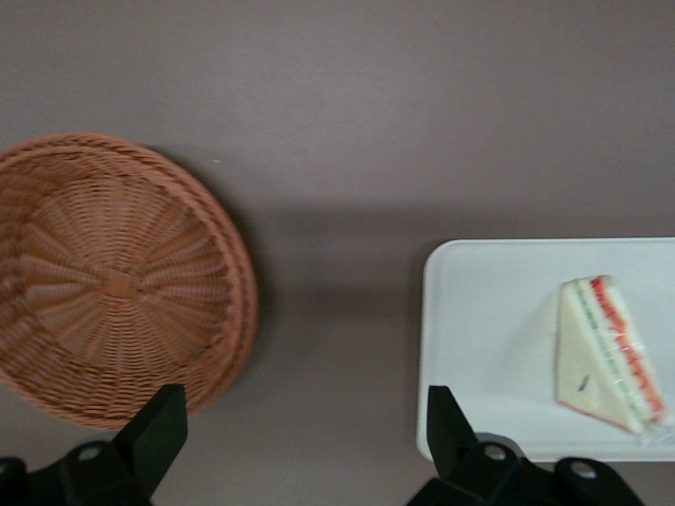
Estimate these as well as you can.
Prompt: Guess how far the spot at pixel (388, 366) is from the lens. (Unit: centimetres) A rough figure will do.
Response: 46

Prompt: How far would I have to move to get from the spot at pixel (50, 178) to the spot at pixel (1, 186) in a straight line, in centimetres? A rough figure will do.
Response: 4

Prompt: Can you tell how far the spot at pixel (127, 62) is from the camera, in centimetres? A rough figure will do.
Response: 38

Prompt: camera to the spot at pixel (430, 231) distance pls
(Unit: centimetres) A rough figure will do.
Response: 42

